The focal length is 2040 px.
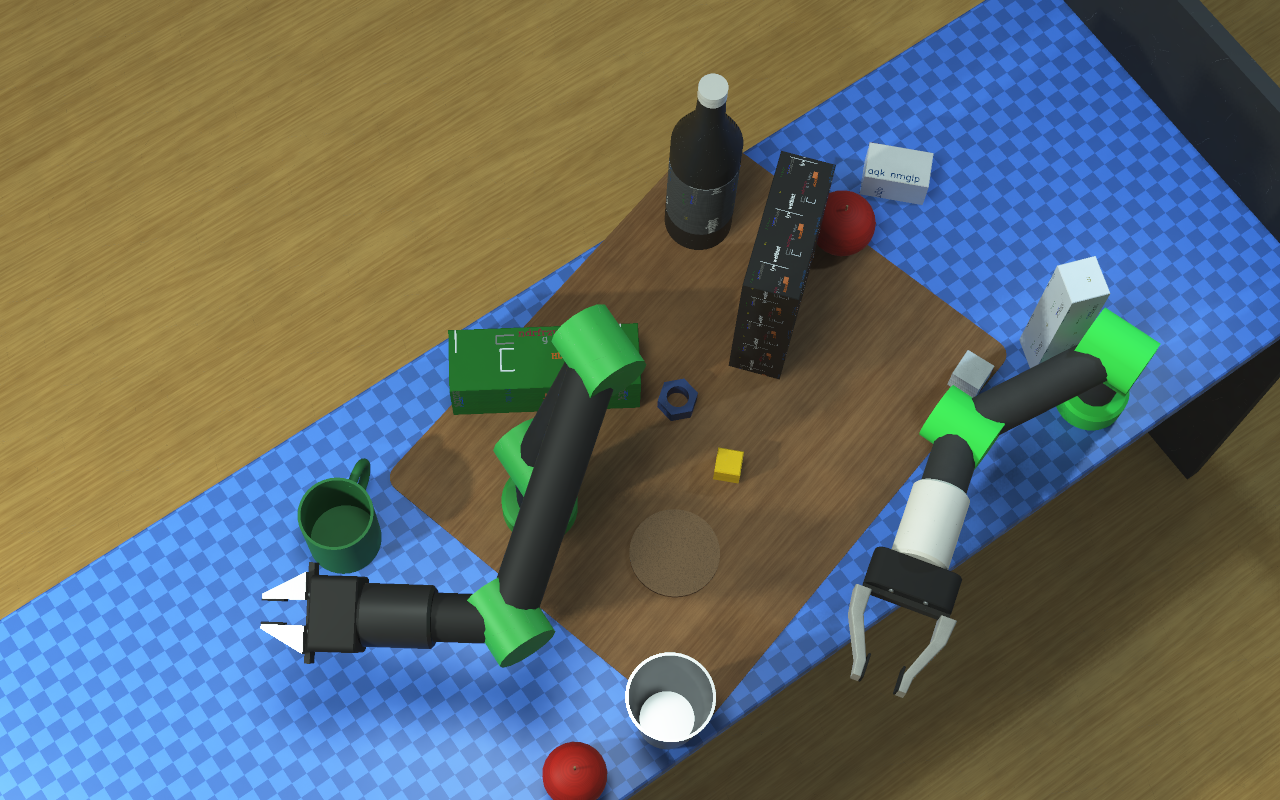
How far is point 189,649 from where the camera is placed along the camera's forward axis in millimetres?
2121

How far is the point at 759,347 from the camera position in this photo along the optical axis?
217.5cm

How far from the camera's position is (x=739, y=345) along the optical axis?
218.5 cm

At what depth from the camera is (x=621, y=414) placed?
222.3 cm

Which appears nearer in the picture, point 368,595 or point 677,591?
point 368,595

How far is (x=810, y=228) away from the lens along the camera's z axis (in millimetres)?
2065

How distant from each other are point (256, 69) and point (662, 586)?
128.5 centimetres

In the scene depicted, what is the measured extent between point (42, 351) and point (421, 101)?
25.96 inches

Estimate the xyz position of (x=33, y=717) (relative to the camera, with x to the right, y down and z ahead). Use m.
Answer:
(-0.621, 0.325, 2.092)

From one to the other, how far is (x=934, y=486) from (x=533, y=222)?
1.178 m

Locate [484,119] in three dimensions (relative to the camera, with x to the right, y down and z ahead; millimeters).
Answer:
(-231, -417, 3035)

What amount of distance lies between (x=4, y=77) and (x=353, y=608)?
1.489 meters

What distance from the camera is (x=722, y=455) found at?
2.179 m

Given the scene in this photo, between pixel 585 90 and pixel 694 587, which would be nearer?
pixel 694 587

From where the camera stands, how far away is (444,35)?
10.119ft

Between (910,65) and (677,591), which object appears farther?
(910,65)

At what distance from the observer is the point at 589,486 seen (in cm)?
219.3
